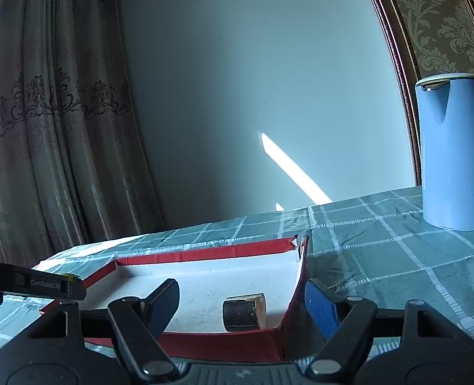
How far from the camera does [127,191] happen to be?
1320mm

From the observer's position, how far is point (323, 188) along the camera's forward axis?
3.571 ft

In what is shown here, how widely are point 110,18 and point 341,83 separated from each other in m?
1.297

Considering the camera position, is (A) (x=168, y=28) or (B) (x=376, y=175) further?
(A) (x=168, y=28)

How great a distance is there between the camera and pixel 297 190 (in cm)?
114.4

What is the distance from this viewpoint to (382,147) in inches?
37.06

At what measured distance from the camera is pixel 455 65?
0.673 m

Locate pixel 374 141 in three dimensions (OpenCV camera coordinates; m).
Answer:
(0.501, -0.195, 0.954)

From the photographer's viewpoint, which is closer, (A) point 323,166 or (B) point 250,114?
(A) point 323,166

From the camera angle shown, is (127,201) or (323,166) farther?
(127,201)

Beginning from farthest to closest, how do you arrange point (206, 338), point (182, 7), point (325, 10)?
point (182, 7)
point (325, 10)
point (206, 338)

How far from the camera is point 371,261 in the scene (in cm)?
31.6

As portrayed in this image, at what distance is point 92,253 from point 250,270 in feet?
1.624

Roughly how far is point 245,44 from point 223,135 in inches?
16.35

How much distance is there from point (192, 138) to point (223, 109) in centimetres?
21.1

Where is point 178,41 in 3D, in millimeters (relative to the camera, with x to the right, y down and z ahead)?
(-284, -737, 1232)

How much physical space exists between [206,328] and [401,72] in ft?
3.055

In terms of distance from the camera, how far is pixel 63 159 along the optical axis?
102.4cm

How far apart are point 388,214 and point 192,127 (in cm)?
101.7

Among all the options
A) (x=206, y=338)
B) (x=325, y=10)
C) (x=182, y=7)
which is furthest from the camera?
(x=182, y=7)

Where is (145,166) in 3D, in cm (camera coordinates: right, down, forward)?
(-47.2, -13.8, 143.0)

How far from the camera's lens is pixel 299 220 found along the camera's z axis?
56.3cm

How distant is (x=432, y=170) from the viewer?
364 mm
